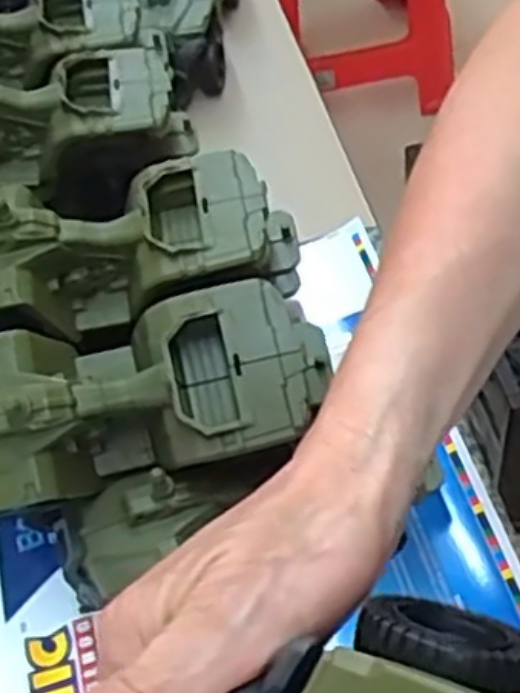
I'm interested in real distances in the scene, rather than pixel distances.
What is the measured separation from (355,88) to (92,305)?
1.231 metres

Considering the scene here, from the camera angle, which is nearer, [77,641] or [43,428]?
[43,428]

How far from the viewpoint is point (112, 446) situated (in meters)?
0.471

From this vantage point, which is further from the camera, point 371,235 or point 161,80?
point 371,235

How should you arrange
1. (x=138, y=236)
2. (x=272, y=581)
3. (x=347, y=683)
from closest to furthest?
(x=347, y=683) < (x=272, y=581) < (x=138, y=236)

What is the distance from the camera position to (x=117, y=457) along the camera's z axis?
0.471m

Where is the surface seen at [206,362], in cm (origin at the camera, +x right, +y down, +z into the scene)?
(-2.6, 0.8, 45.8)

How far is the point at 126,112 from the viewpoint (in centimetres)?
54.2

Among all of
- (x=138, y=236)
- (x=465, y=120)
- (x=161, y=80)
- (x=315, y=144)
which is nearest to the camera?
(x=465, y=120)

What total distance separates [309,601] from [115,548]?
0.812 feet

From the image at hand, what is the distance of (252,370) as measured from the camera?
17.10 inches

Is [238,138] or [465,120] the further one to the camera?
[238,138]

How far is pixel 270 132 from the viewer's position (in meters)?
0.942

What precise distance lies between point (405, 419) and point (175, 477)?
210 mm

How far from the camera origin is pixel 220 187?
49.1 centimetres

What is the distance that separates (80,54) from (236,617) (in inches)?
17.58

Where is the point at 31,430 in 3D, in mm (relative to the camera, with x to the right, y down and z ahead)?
(-100, 37, 422)

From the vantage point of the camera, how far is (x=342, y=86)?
164.3 cm

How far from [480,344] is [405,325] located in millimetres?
30

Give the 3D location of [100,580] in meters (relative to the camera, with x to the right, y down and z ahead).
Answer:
(-0.075, 0.111, 0.450)

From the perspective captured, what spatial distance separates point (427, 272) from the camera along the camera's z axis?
29.1 centimetres

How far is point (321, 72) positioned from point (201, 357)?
1249mm

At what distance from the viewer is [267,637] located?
0.716 feet
